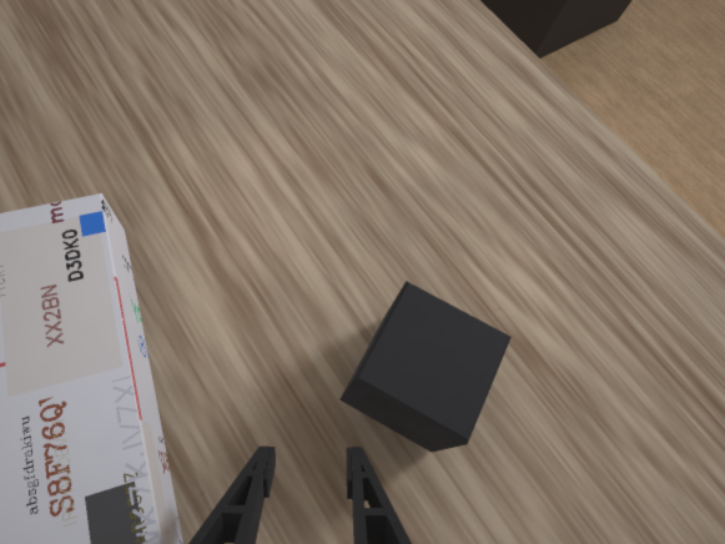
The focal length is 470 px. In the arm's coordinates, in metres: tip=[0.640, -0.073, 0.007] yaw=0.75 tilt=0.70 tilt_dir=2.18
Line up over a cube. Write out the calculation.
Cube: pixel (427, 371)
Where the gripper would land if lowered straight down: (306, 460)
Gap right in the picture ≈ 0.043 m
Gap up in the picture ≈ 0.031 m
Picture right, in the arm's axes = (cos(yaw), sin(yaw)) = (cos(0.75), sin(0.75)) = (0.732, 0.682)
Picture up, in the arm's axes = (-sin(yaw), cos(yaw)) = (-0.682, 0.732)
Move = gap right * picture right + gap up * picture up = 0.043 * (0.732, 0.682) + 0.031 * (-0.682, 0.732) = (0.010, 0.052) m
Target = tip + move = (0.640, -0.073) + (0.010, 0.052) = (0.650, -0.021) m
Distance to move = sqrt(0.010^2 + 0.052^2) = 0.053 m
Lined up to begin with (within 0.02 m)? 0.053 >= 0.02, so no
